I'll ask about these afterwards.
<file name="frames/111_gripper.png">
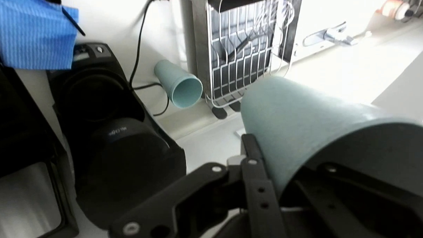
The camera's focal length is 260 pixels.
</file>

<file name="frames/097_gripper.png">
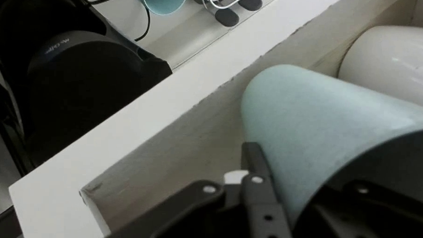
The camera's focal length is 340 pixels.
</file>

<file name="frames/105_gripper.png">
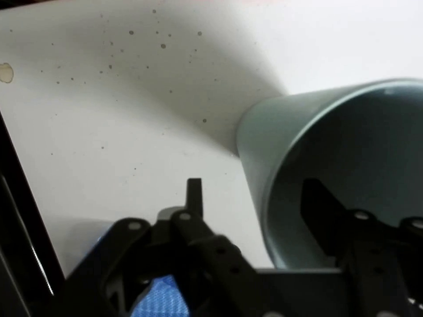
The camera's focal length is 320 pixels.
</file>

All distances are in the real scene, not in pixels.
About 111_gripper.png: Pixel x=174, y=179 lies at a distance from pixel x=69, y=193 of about 0.244 metres.
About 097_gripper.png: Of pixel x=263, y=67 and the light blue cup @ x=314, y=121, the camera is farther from pixel x=263, y=67.
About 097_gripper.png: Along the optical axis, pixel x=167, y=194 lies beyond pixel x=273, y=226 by 0.162 metres.
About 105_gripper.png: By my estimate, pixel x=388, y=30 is 0.230 metres from the camera.
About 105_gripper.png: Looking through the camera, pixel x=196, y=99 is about 0.228 metres away.
